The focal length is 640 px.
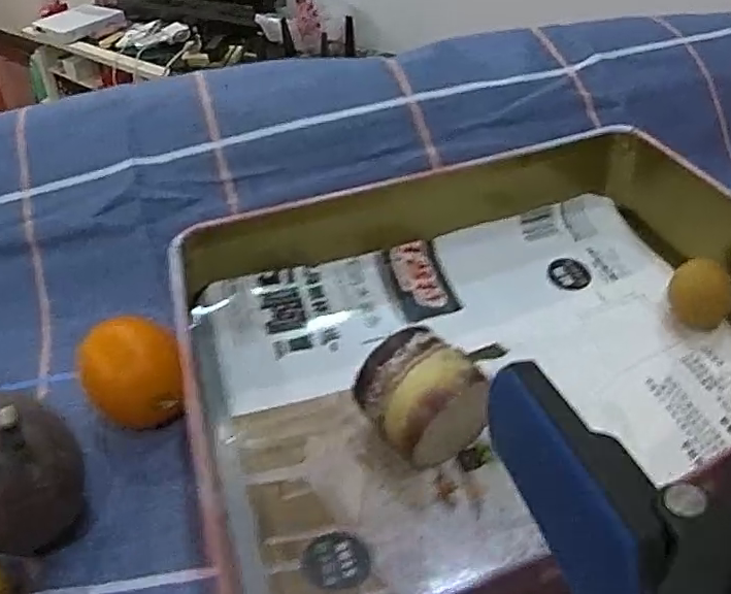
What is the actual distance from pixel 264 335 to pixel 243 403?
29 millimetres

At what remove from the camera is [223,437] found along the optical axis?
7.85 inches

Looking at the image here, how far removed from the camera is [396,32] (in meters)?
1.358

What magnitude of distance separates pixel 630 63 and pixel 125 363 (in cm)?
28.1

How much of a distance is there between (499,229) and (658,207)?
0.242ft

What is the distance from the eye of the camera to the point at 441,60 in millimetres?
288

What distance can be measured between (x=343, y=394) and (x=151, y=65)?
148.4 cm

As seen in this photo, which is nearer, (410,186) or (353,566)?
(353,566)

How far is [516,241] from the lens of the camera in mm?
265

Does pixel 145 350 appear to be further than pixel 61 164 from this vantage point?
No

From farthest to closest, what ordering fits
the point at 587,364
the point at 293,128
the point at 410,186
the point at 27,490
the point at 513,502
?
the point at 293,128 > the point at 410,186 > the point at 587,364 > the point at 513,502 > the point at 27,490

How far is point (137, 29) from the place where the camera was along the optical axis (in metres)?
1.636

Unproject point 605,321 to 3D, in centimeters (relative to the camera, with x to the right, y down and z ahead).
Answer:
(9.3, 1.2, 23.2)

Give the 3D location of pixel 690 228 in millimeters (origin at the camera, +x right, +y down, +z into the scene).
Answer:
(137, -22, 238)

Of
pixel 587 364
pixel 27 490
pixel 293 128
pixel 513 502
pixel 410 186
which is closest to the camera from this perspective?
pixel 27 490

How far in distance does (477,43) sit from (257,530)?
0.246m

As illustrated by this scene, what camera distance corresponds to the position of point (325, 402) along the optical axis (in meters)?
0.211

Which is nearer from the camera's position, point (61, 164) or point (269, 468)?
point (269, 468)

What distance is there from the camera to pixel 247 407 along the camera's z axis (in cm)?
20.9

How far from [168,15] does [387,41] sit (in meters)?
0.703

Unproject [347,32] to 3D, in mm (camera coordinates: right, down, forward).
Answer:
(-23, -551, 1249)

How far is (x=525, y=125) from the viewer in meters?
0.283

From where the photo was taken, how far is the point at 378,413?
0.588 feet
